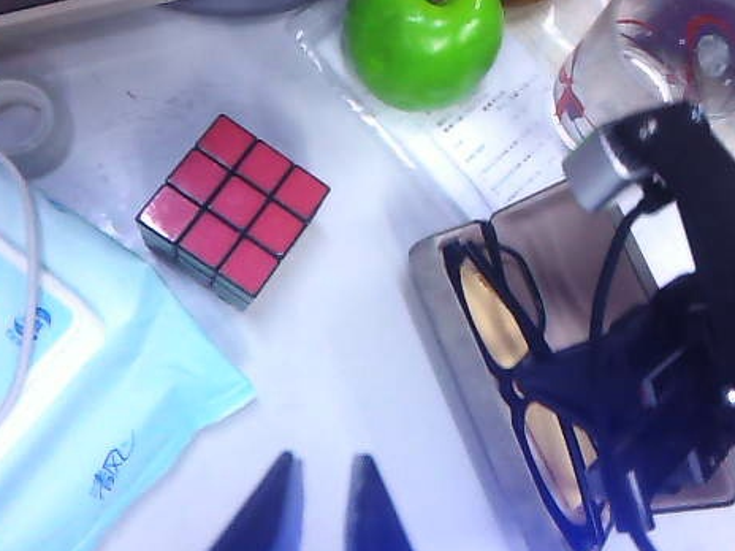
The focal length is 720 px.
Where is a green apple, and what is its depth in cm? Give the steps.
Position in the image: (423, 21)
Edge pixels: (344, 26), (501, 26)
Size in pixels = 501 - 344 = 157 px
True size: about 7.6 cm
Depth = focal length * true size / size in pixels = 720 * 7.6 / 157 = 34.9 cm
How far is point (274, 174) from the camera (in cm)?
30.5
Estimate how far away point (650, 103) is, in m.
0.331
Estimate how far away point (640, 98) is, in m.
0.333
